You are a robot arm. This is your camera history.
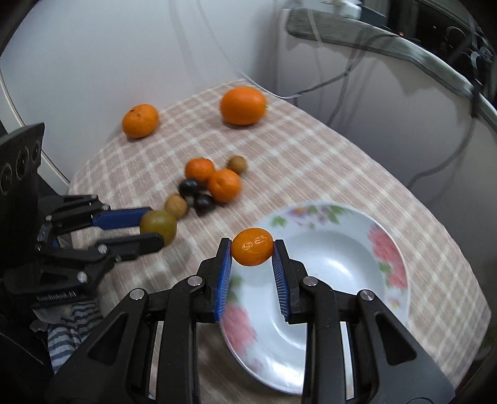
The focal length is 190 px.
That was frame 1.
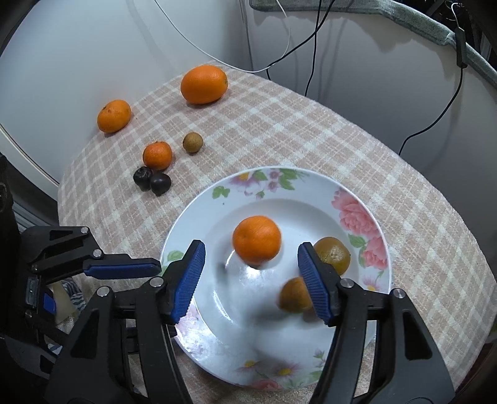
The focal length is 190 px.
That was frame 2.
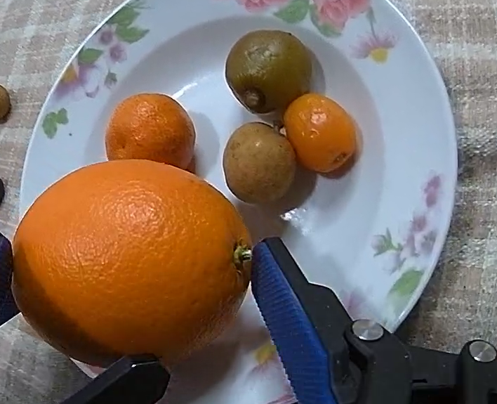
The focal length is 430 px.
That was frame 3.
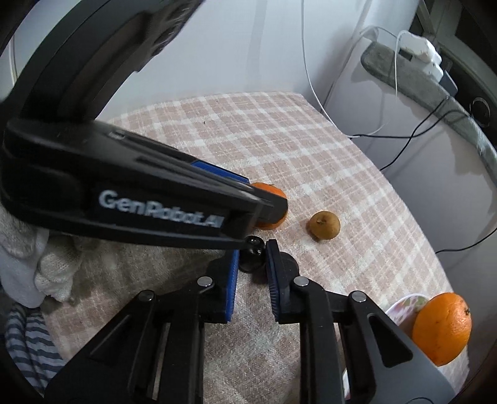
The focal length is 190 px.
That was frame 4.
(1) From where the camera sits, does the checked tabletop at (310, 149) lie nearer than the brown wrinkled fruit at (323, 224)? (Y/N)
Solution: N
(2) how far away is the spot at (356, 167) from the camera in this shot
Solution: 24.0cm from the camera.
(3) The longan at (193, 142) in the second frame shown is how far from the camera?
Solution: 21.5cm from the camera.
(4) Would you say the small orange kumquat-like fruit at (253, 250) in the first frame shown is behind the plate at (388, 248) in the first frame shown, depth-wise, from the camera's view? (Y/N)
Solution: N
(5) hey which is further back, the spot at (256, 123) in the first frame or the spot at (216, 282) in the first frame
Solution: The spot at (256, 123) in the first frame is more distant.
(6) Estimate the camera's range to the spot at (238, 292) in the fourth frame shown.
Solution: Its depth is about 12.2cm.
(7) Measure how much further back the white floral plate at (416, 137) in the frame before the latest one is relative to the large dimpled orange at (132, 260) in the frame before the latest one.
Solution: Approximately 2.7cm.
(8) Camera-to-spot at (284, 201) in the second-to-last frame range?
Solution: It's 16.5cm away.
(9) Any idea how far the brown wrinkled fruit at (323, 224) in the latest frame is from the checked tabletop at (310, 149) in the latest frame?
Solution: It's about 12.4cm.
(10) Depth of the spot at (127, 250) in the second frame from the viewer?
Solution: It's about 17.5cm away.
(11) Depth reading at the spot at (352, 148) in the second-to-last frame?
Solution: 14.6cm, roughly.
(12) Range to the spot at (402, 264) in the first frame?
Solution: The camera is 13.6cm from the spot at (402, 264) in the first frame.
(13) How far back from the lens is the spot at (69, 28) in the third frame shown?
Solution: Maybe 24.4cm.
